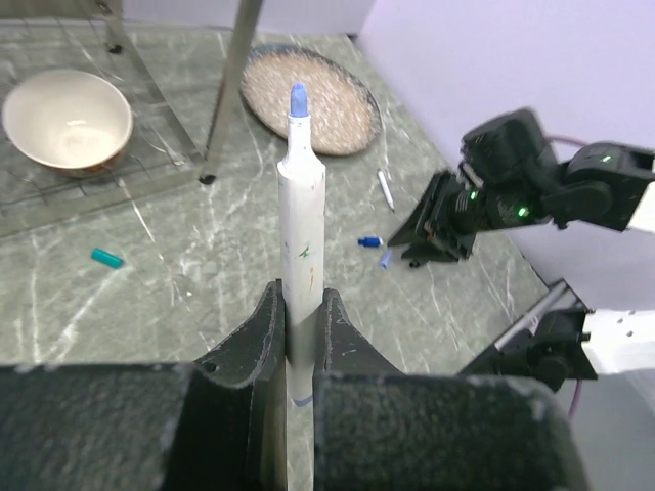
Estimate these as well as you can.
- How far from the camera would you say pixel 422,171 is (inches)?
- Depth: 30.1in.
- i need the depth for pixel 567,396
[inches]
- 24.2in, roughly.
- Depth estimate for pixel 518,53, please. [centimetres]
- I'd say 70.4cm.
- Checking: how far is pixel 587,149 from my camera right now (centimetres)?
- It's 38.9cm away.
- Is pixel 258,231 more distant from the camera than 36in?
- nope
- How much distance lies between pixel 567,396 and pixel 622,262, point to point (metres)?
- Approximately 0.260m.
